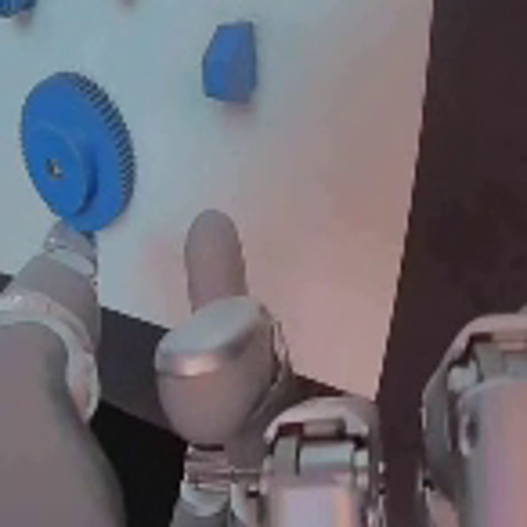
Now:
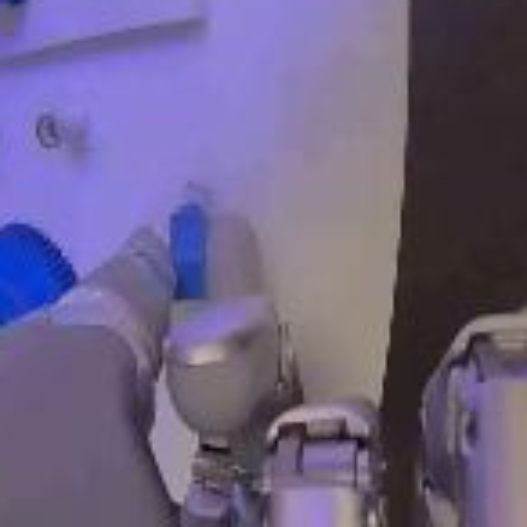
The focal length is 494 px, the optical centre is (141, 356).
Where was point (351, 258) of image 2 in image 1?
[388, 89]
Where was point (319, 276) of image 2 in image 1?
[358, 105]
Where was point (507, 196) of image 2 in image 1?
[524, 38]
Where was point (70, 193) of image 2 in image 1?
[121, 36]
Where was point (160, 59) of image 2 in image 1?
out of view
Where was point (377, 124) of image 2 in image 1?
out of view
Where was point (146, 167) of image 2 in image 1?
[198, 8]
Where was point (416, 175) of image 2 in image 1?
[446, 15]
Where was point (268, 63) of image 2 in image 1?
out of view
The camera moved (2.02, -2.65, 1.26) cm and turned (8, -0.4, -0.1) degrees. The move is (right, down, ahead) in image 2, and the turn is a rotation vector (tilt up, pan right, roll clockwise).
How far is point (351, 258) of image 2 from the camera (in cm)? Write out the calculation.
Same point in image 1: (388, 89)
Lens distortion: too large to triangulate
Depth by eye ≈ 13.6 cm
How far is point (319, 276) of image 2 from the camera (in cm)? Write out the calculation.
Same point in image 1: (358, 105)
Lens distortion: too large to triangulate
Depth by eye ≈ 14.4 cm
